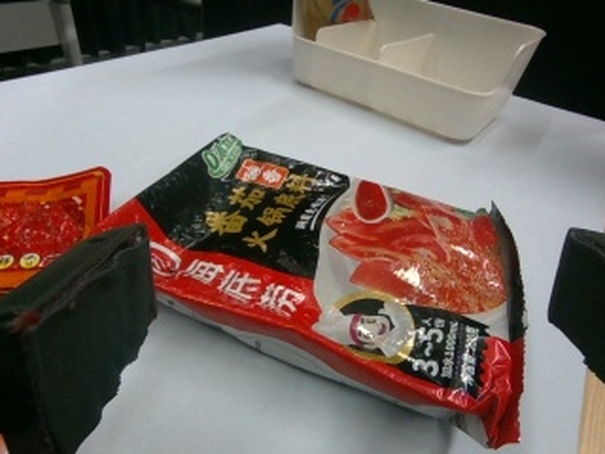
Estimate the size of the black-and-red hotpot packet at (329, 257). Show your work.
Physical span ≈ 19.5 cm
Opposite edges: (154, 183), (523, 340)
Span in the image = sqrt((523 - 154)^2 + (340 - 183)^2) = 401 px
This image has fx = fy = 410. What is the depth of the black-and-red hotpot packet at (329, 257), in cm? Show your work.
Distance = focal length * physical span / span in the image = 410 * 19.5 / 401 = 19.9 cm
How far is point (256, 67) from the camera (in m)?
0.487
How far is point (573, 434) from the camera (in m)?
0.175
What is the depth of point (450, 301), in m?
0.175
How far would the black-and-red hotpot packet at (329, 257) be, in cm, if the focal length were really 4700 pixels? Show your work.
Distance = focal length * physical span / span in the image = 4700 * 19.5 / 401 = 228.6 cm
